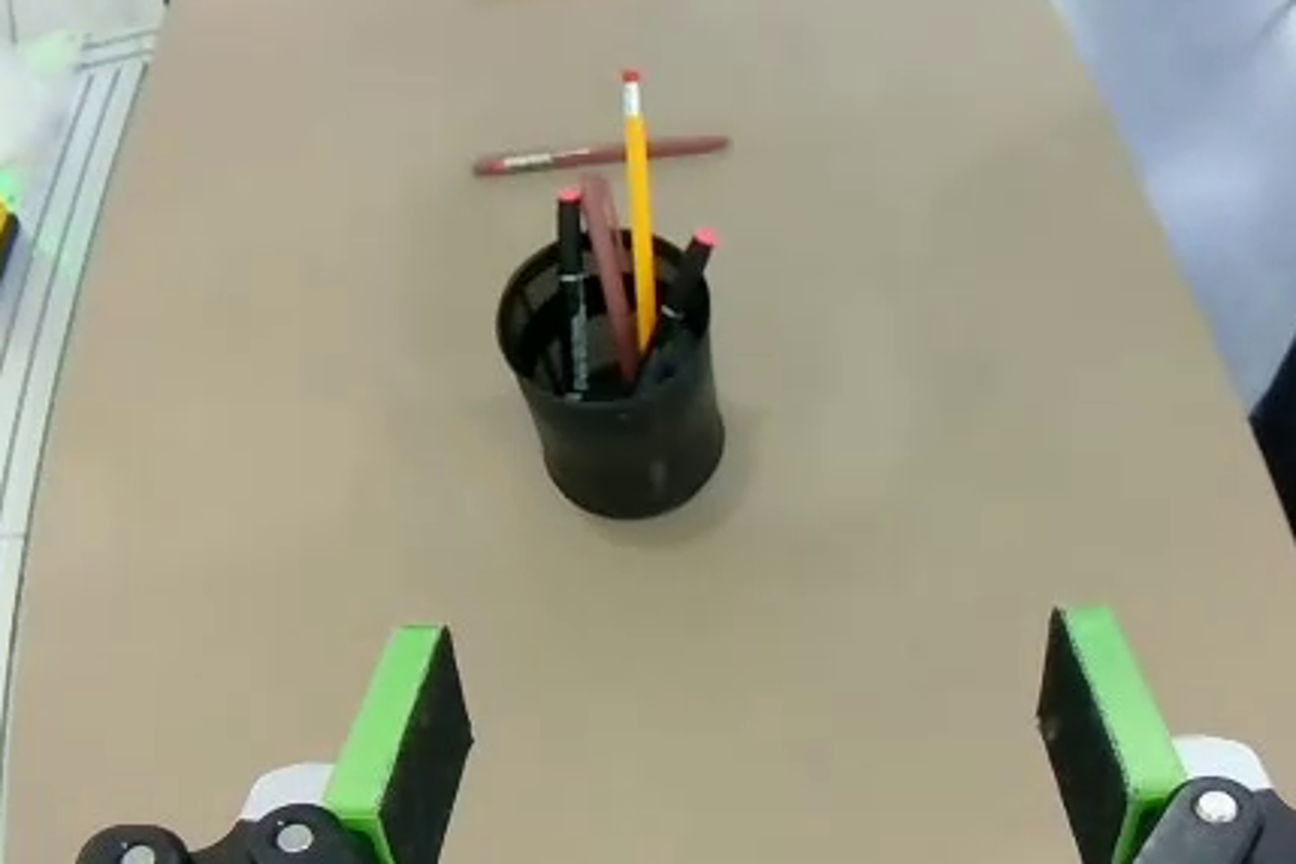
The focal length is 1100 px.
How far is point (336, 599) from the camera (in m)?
0.45
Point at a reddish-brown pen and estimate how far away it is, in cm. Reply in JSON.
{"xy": [536, 161], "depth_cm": 59.1}
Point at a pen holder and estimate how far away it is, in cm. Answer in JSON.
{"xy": [629, 448], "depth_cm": 41.9}
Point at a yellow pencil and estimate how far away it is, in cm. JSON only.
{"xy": [644, 222], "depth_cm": 41.8}
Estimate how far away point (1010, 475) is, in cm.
47.7
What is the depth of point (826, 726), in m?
0.42
